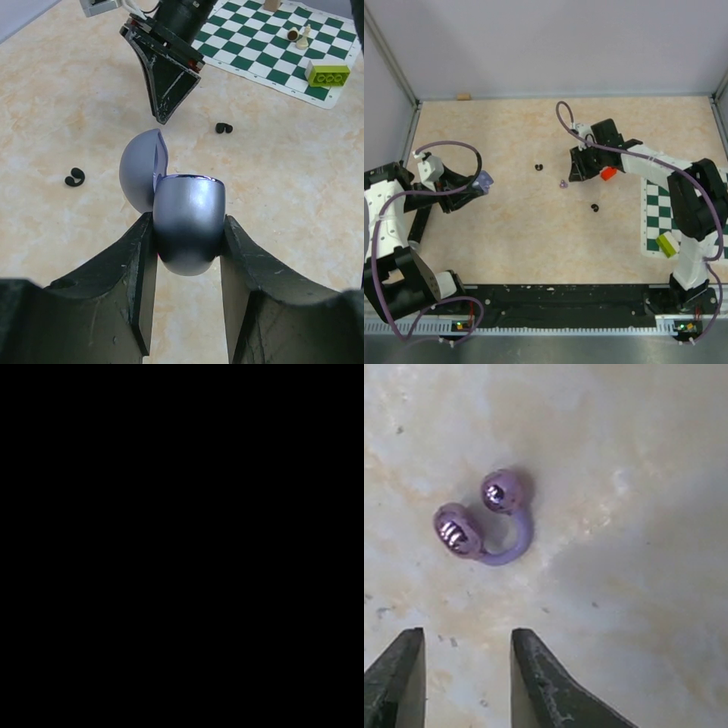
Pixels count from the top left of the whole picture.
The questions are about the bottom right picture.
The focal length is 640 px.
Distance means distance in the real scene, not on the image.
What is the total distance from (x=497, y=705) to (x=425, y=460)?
0.082 m

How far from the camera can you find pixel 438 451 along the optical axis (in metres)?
0.199

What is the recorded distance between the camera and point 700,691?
0.186 meters

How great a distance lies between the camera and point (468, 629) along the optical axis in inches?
8.09

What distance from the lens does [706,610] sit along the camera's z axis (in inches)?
7.17

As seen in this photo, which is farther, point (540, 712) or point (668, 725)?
point (668, 725)

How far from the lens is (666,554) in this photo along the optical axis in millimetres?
183

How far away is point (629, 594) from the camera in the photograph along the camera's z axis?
7.40 inches

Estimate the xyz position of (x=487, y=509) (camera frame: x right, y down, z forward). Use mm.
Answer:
(-18, -11, 197)

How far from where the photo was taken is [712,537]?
17.9 cm

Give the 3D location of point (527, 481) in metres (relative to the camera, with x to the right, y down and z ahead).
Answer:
(-0.006, -0.019, 0.192)

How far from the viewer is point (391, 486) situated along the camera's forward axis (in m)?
0.206

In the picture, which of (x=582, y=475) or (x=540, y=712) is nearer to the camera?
(x=540, y=712)

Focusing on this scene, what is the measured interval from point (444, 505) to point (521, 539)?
2.5 cm

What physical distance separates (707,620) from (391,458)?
10.9 centimetres

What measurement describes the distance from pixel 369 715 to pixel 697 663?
0.385ft
